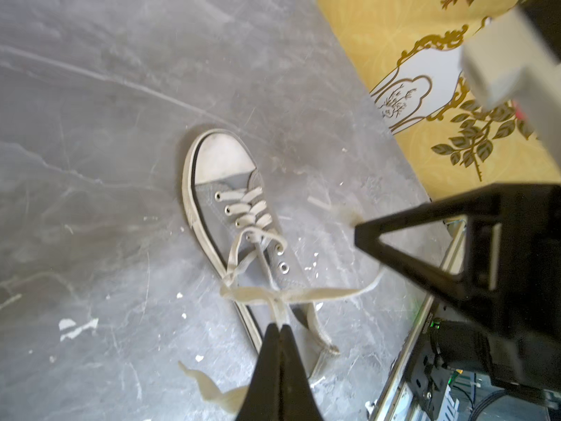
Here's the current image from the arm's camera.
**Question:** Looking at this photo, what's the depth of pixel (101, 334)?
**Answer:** About 18.8 cm.

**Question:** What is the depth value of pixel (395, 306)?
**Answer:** Its depth is about 37.8 cm.

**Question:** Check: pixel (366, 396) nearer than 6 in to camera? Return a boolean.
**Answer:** false

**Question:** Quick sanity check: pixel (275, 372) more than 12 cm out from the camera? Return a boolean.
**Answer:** false

